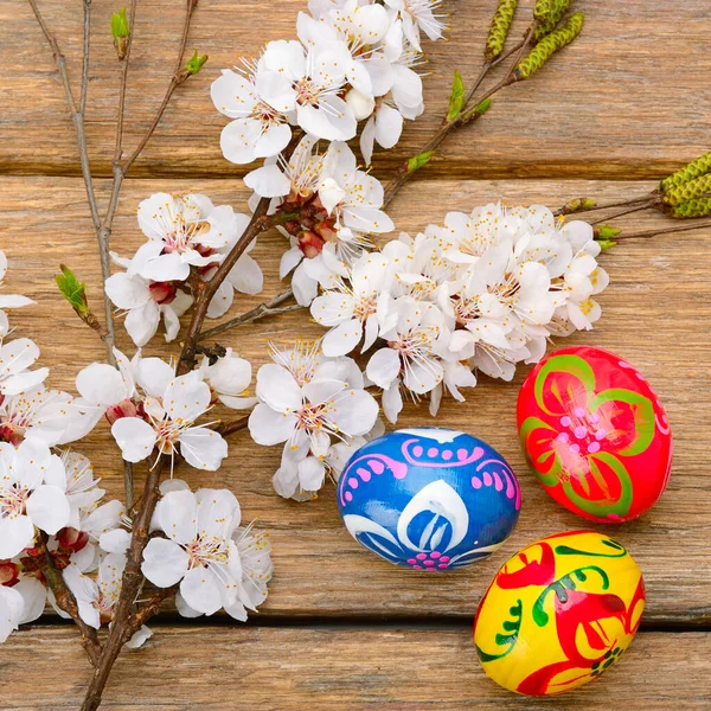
The distance between the lens and the yellow painted easter egg at (559, 613) is 15.5 inches.
The photo places the red painted easter egg at (595, 434) at a depth of 16.2 inches.
From the lens, the surface at (402, 268) is about 16.7 inches away.
From the lens, the surface at (89, 85) is about 18.6 inches away.
